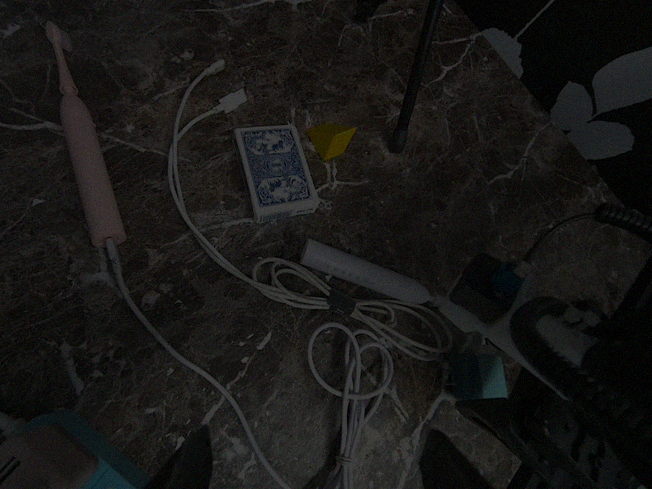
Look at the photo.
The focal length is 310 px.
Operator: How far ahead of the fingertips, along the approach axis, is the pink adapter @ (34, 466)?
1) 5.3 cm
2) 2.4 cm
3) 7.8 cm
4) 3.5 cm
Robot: 4
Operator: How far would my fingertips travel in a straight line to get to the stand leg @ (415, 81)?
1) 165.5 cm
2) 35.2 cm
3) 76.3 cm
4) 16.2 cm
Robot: 2
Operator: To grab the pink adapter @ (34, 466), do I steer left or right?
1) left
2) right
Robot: 1
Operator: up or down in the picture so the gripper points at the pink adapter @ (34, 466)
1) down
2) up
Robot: 1
